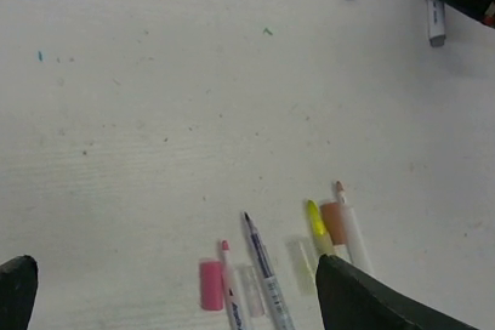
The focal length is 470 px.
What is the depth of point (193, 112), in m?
0.315
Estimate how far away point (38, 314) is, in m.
0.268
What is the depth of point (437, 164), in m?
0.388
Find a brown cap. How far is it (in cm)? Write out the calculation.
Position in the image: (329, 210)
Edge pixels: (329, 203), (337, 244)
Size in pixels = √((337 - 329)² + (244 - 203)²) = 42 px
Real size ≈ 2.9 cm
Depth = focal length · real size / size in pixels = 470 · 2.9 / 42 = 32.5 cm
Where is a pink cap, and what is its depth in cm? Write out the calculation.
Position in the image: (210, 268)
Edge pixels: (210, 261), (212, 309)
Size in pixels = √((212 - 210)² + (309 - 261)²) = 48 px
Real size ≈ 3.1 cm
Depth = focal length · real size / size in pixels = 470 · 3.1 / 48 = 30.4 cm
